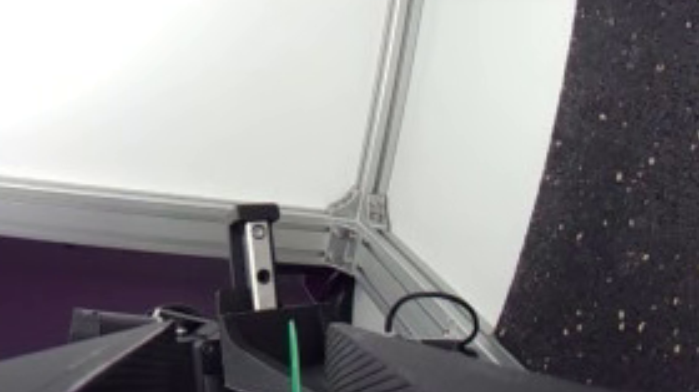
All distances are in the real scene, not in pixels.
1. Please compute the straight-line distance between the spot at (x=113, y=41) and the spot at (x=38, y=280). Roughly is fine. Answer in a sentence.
Going straight from the spot at (x=113, y=41) to the spot at (x=38, y=280) covers 202 centimetres.
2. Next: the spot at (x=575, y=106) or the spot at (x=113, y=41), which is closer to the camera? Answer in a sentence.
In the comparison between the spot at (x=575, y=106) and the spot at (x=113, y=41), the closer to the camera is the spot at (x=575, y=106).
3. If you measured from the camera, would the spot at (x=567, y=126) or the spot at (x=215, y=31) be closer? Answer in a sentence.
When the spot at (x=567, y=126) and the spot at (x=215, y=31) are compared by distance to the camera, the closer is the spot at (x=567, y=126).
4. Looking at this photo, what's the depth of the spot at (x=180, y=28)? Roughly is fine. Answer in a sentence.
The depth of the spot at (x=180, y=28) is 74 centimetres.
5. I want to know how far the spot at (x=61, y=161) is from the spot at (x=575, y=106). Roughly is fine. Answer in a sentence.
In the real scene, the spot at (x=61, y=161) and the spot at (x=575, y=106) are separated by 66 centimetres, point to point.
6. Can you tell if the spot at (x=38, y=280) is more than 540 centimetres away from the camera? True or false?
false
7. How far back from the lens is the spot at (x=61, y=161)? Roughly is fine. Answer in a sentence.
The z-distance from the camera to the spot at (x=61, y=161) is 73 centimetres.
